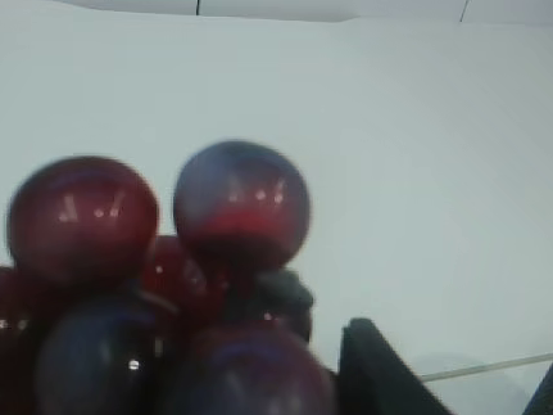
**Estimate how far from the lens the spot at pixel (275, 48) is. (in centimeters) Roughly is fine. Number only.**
78

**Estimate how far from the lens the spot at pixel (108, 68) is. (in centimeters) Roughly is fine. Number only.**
64

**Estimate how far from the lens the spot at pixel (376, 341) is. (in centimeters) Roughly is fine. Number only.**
10

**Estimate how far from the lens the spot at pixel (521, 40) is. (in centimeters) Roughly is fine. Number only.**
99

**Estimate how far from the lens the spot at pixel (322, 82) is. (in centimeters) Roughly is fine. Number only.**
72

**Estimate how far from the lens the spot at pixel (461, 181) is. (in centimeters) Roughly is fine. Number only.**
59

